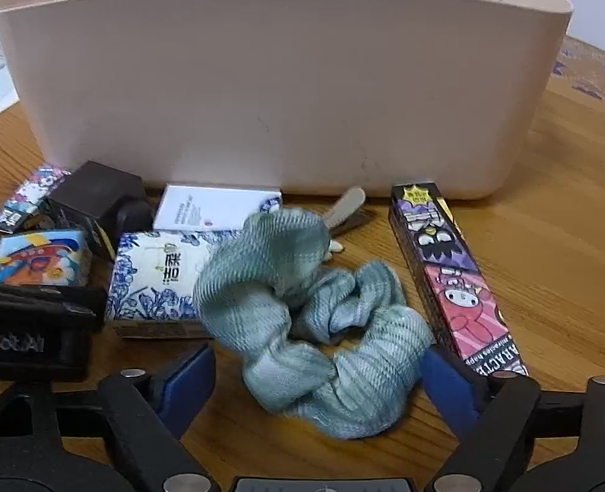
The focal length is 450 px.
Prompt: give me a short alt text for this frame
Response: Green scrunchie and small boxes on a wooden table

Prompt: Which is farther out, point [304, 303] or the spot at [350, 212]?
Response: the spot at [350, 212]

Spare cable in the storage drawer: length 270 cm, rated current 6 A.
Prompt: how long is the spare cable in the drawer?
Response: 270 cm

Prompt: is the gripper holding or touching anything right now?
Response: It doesn't look like it's holding anything; the jaws are open with a green scrunchie just ahead of them.

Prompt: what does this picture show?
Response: A wrist-camera view of a pale green scrunchie on a wooden table, with small printed boxes and black items around it and a large beige bin behind.

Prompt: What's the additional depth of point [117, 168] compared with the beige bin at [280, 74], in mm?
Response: 48 mm

